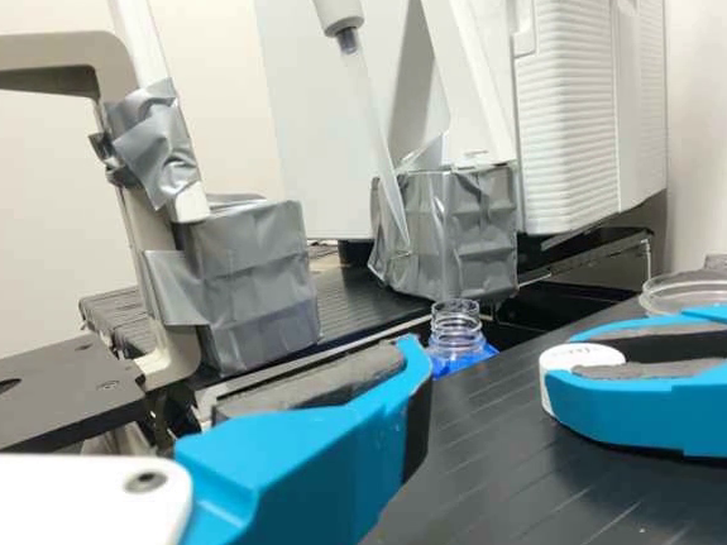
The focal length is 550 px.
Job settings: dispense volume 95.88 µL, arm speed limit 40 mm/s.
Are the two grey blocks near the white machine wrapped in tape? Yes, they are.
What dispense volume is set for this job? 95.88 µL
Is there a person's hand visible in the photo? No, there isn't.
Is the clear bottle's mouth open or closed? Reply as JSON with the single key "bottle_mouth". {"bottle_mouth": "open"}
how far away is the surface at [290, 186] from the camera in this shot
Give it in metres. 0.749
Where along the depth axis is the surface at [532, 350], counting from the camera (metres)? 0.352
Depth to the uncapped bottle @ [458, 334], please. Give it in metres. 0.378
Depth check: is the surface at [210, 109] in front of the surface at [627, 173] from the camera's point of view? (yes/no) no
